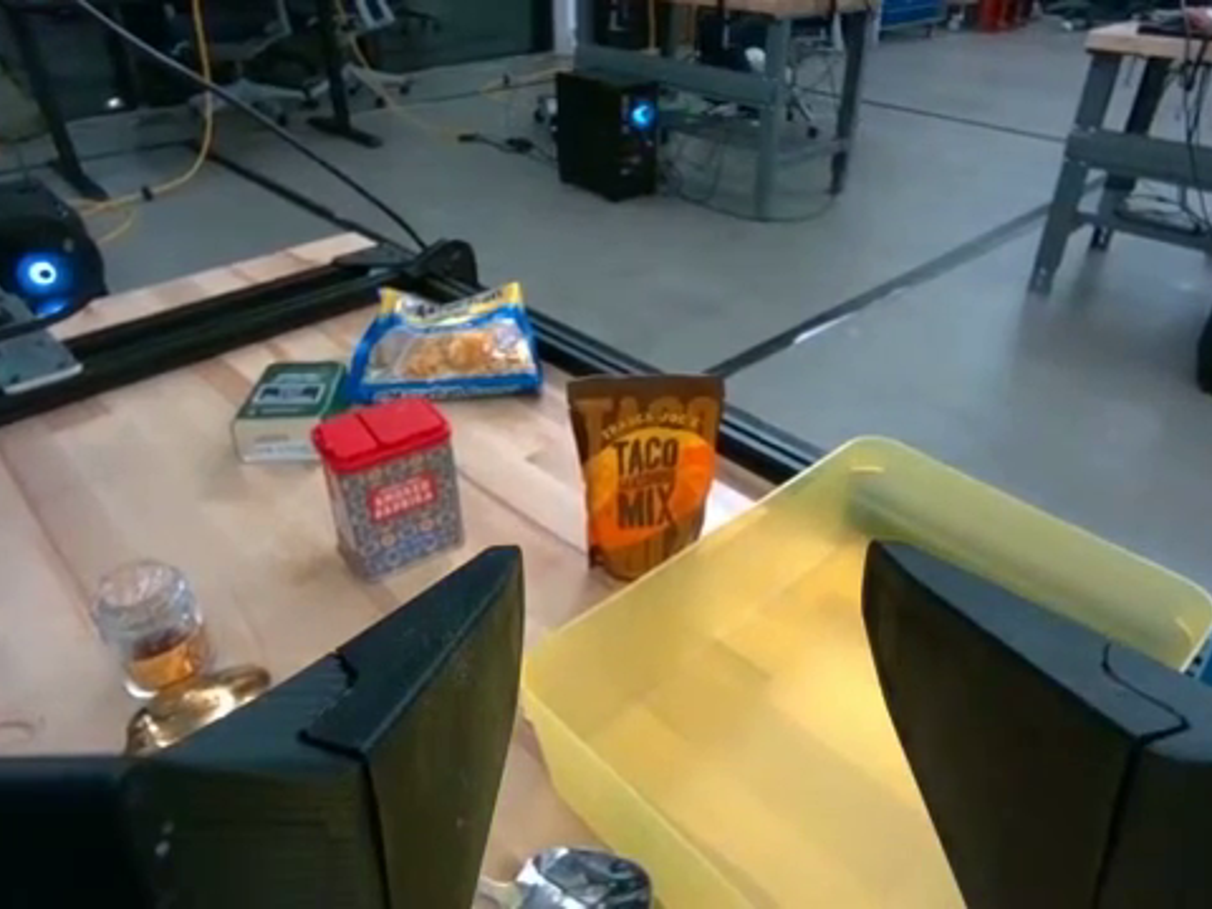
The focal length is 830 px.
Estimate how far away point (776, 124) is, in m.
3.295
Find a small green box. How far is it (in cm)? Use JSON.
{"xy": [299, 392], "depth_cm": 56.3}
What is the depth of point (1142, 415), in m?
2.244
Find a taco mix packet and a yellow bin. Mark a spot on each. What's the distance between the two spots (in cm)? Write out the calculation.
Taco mix packet: pixel (647, 417), depth ~ 40.8 cm
Yellow bin: pixel (708, 718), depth ~ 38.2 cm
Difference across the image ~ 14.3 cm
Depth difference = 40.8 - 38.2 = 2.6 cm
Distance = sqrt(difference across the image**2 + depth difference**2) = sqrt(14.3**2 + 2.6**2) = 14.5 cm
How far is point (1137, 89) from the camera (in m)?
2.583
